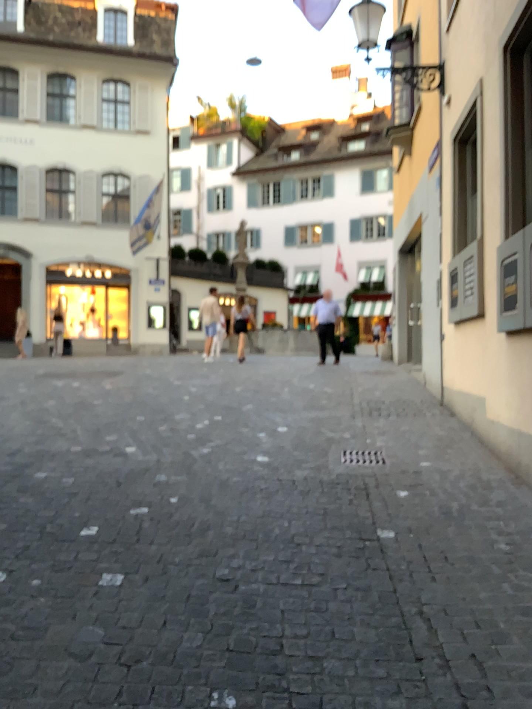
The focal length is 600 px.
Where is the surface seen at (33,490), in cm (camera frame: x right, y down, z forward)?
(-151, 93, 388)

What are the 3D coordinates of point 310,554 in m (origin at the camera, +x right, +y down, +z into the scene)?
(0.24, 1.08, 3.12)

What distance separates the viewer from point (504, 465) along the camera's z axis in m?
4.68

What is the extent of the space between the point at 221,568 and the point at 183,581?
0.75 ft

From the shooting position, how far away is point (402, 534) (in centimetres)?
342

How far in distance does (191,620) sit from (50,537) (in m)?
1.13

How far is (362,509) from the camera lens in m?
3.80

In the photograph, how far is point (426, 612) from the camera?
2.59 metres

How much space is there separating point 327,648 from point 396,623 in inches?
14.2

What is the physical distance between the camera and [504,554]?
124 inches

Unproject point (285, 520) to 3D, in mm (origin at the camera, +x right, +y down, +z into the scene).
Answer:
(122, 1037, 3559)

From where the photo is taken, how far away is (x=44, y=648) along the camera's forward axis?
224cm

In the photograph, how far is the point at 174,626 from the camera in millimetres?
2406

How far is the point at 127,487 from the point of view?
398 cm

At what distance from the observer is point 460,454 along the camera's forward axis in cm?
498
